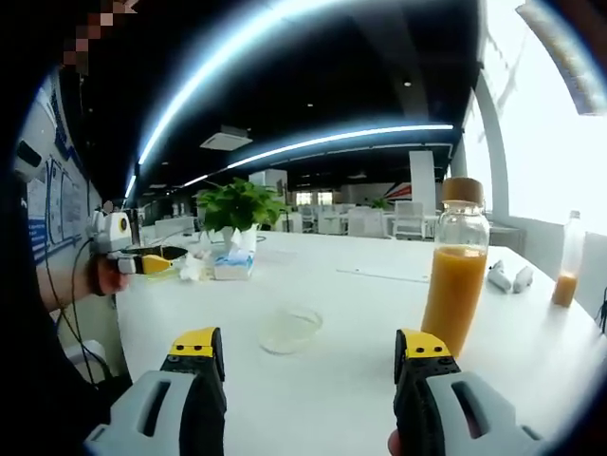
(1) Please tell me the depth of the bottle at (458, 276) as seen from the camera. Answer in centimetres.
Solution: 15.9 centimetres
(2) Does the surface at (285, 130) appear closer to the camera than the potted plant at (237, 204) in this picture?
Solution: no
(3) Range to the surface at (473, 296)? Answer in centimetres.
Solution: 15.5 centimetres
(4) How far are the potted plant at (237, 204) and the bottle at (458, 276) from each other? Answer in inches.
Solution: 27.0 inches
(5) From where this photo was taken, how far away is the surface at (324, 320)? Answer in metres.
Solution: 0.322 metres
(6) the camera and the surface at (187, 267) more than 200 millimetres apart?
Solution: yes
